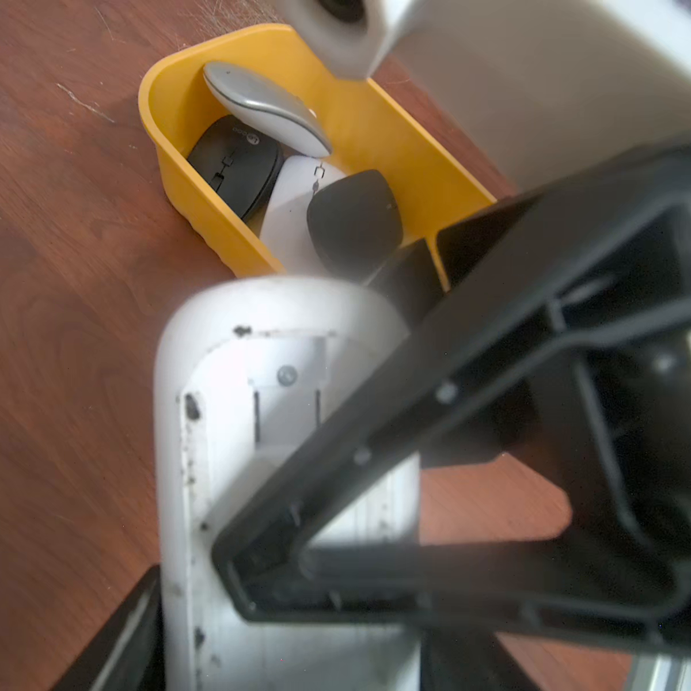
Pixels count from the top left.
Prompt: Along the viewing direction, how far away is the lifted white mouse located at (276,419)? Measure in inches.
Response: Depth: 3.0 inches.

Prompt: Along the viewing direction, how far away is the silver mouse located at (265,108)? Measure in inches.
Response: Depth: 10.1 inches.

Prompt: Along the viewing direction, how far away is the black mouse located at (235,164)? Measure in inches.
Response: Depth: 11.0 inches.

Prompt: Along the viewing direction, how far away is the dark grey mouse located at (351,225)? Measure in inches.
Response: Depth: 11.1 inches.

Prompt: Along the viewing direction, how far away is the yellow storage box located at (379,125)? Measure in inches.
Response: Depth: 12.5 inches.

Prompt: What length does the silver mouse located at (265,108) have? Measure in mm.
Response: around 101 millimetres

